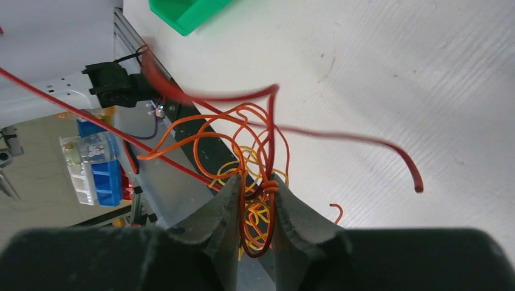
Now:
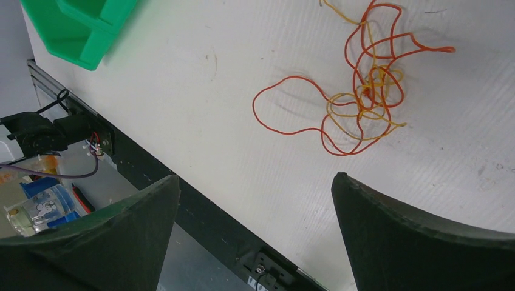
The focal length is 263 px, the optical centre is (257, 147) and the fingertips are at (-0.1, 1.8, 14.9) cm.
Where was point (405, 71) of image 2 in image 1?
out of view
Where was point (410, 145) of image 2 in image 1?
out of view
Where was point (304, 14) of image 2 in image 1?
[469, 44]
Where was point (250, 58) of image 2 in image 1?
[378, 71]
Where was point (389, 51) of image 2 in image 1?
out of view
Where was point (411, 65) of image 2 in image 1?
out of view
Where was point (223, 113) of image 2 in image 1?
[319, 119]
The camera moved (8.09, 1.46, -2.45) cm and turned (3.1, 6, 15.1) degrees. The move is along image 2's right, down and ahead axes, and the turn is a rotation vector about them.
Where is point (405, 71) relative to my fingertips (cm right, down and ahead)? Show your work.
Match in image 1: out of view, so can't triangulate
Depth by eye ≈ 22.0 cm
Right of the camera = (x - centre x) * depth / focal length = (405 - 257) * 22.0 / 263 = 12.4 cm
Down from the camera = (y - centre y) * depth / focal length = (71 - 147) * 22.0 / 263 = -6.4 cm
Offset = (right, down, depth) - fingertips = (12.4, -6.4, 22.0) - (-0.1, 1.8, 14.9) = (12.5, -8.2, 7.1) cm
Is that point where the fingertips would close? no
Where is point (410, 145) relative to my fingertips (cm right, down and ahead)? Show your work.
Match in image 1: out of view, so can't triangulate
Depth by eye ≈ 23.8 cm
Right of the camera = (x - centre x) * depth / focal length = (410 - 257) * 23.8 / 263 = 13.8 cm
Down from the camera = (y - centre y) * depth / focal length = (145 - 147) * 23.8 / 263 = -0.2 cm
Offset = (right, down, depth) - fingertips = (13.8, -0.2, 23.8) - (-0.1, 1.8, 14.9) = (13.9, -2.0, 8.9) cm
Is that point where the fingertips would close? no
